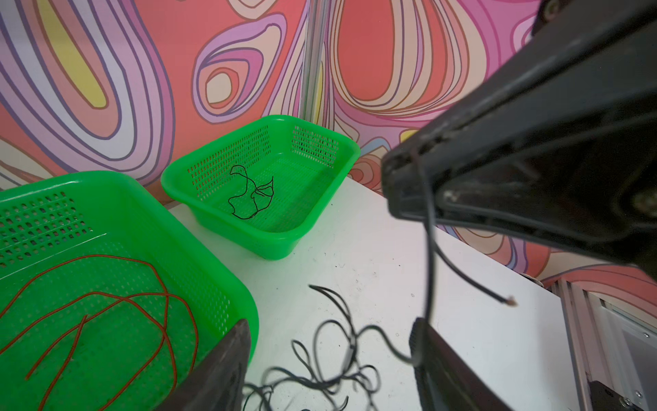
Please tell me whether the white table at 373,249 or the point at 325,24 is farther from the camera.
The point at 325,24
In this picture, how far from the camera is the point at 275,333?
About 31.9 cm
I want to know how far the point at 75,103 is from the camera.
About 31.7 cm
What depth does the camera see the point at 195,157 at?
About 42.4 cm
Estimate depth: the point at 149,41.
About 35.1 cm
